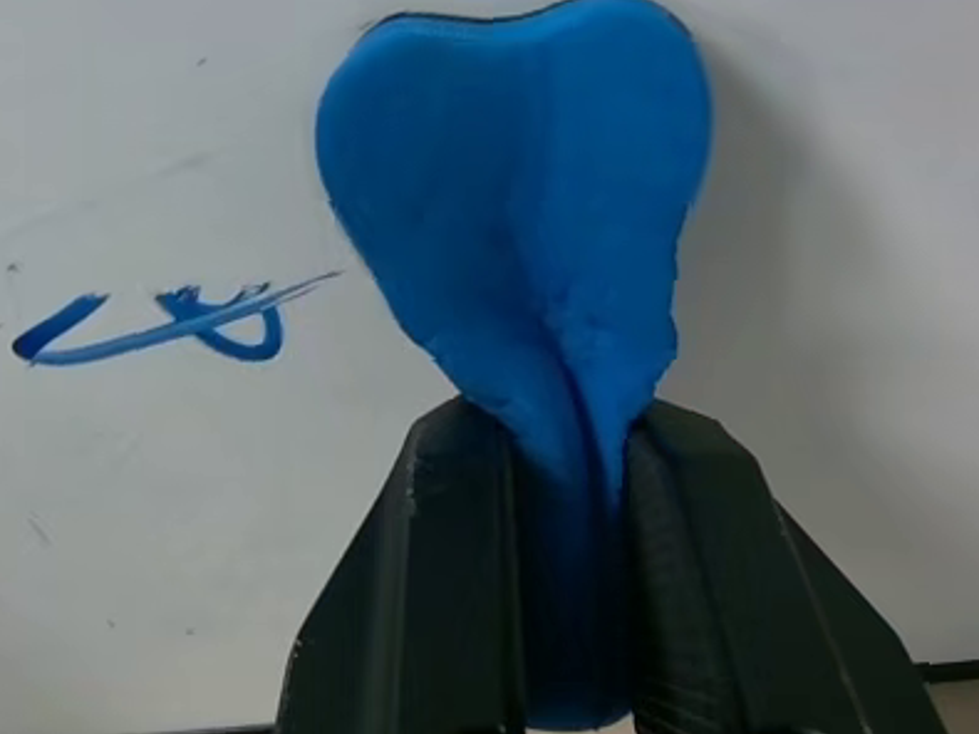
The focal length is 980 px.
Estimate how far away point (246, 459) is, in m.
0.132
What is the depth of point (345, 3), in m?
0.100
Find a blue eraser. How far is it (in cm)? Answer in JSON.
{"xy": [511, 159], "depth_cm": 8.9}
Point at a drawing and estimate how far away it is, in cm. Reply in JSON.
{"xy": [192, 318], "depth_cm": 12.1}
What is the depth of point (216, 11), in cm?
10.2
